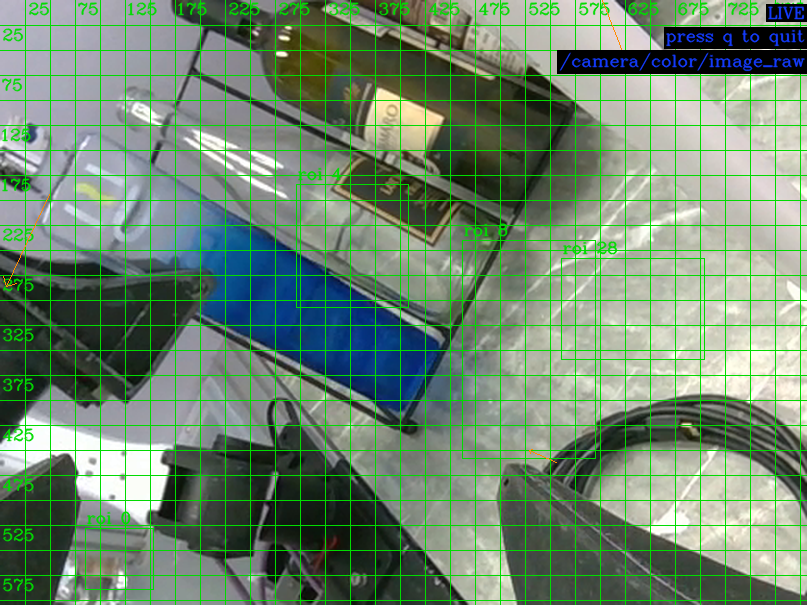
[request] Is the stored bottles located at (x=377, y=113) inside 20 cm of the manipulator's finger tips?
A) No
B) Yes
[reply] A
